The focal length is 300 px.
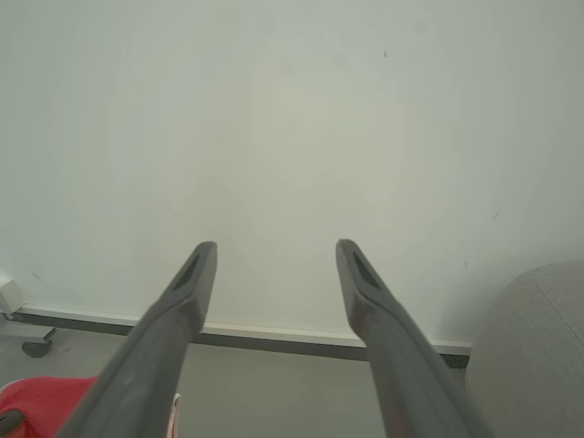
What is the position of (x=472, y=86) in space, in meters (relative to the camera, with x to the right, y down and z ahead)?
(0.238, -0.175, 0.407)

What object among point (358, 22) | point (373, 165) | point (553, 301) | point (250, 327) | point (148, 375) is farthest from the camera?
point (250, 327)

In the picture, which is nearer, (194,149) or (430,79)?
(430,79)

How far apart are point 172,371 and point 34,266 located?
0.896 m

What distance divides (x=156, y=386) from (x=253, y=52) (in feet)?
1.565

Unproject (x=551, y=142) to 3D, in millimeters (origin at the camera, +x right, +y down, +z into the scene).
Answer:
(353, -105, 410)

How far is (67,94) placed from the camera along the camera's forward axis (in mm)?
534

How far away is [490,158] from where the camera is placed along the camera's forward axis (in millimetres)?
433

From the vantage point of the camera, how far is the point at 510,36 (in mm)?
379

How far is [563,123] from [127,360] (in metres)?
0.544

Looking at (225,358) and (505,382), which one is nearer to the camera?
(505,382)

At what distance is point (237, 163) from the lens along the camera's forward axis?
1.694 feet

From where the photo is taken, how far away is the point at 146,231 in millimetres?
610

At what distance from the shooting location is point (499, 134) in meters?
0.420

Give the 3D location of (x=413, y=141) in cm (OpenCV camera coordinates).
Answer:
(17.7, -11.2, 44.7)

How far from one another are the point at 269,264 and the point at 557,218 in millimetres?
472

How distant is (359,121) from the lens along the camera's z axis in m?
0.453

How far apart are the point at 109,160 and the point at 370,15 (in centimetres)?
50.0

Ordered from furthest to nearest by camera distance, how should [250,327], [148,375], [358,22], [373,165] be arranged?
[250,327] → [373,165] → [358,22] → [148,375]

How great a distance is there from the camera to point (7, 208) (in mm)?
664

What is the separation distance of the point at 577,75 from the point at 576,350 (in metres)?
0.336

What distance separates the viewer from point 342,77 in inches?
17.20

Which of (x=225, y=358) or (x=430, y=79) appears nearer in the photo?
(x=430, y=79)
